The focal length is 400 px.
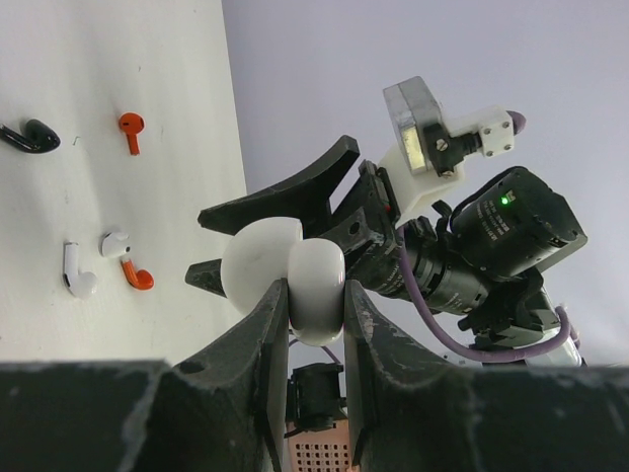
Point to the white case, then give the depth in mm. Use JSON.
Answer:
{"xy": [258, 262], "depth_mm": 149}

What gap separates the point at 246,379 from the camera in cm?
6.4

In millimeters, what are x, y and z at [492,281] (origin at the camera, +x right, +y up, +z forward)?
(132, -33, 288)

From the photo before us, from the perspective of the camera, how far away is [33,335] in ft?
0.621

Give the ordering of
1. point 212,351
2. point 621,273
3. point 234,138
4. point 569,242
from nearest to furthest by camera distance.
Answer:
point 212,351, point 569,242, point 234,138, point 621,273

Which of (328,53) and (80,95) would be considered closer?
(80,95)

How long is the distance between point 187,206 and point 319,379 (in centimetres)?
31.3

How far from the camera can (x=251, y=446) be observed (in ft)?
0.216

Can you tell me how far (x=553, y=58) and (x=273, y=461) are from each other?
881mm

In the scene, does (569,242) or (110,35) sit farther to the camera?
(110,35)

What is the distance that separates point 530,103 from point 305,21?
0.462 metres

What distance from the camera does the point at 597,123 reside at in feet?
2.514

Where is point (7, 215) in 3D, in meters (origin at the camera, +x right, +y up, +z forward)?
(-0.139, 0.009, 0.179)

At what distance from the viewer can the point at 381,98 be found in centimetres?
76.1

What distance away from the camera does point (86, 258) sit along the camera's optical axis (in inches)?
9.28

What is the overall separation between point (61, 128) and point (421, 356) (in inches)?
9.17

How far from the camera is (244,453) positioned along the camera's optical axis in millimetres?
65

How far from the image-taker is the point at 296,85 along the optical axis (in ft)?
2.479
